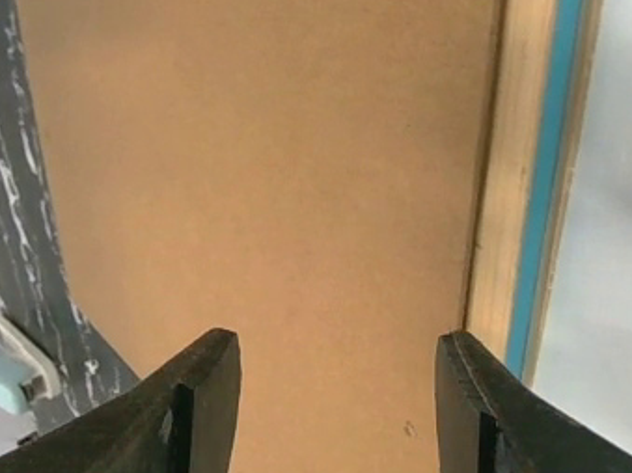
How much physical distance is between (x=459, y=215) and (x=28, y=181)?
0.361 meters

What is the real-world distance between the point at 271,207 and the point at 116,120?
0.114 meters

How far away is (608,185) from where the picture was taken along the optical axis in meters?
0.178

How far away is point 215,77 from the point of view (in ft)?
0.892

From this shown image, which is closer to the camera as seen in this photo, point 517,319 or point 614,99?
point 614,99

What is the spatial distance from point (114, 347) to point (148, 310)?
0.067 m

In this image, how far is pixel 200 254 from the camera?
323 mm

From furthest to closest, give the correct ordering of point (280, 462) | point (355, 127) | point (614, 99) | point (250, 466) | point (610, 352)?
1. point (250, 466)
2. point (280, 462)
3. point (355, 127)
4. point (610, 352)
5. point (614, 99)

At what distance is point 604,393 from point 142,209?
0.729 feet

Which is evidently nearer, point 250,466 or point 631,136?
point 631,136

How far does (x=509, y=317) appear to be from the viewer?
19.8cm

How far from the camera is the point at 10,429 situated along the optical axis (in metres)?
0.699

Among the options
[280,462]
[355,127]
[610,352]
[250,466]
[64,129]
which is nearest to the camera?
[610,352]

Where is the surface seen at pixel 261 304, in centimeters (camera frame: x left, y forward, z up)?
(1.9, 29.5, -2.5)

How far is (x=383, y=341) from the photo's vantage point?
241mm

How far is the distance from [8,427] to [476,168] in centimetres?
61.5

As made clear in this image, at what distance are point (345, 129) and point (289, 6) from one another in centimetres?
3.8

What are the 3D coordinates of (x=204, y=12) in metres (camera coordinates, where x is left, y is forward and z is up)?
(0.035, 0.266, 0.072)

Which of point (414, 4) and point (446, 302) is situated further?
point (446, 302)

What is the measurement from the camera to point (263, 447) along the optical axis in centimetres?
33.1

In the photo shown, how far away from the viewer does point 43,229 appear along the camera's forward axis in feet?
1.656

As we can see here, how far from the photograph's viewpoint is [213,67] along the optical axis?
10.71 inches

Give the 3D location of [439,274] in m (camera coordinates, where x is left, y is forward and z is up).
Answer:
(-0.033, 0.211, -0.010)
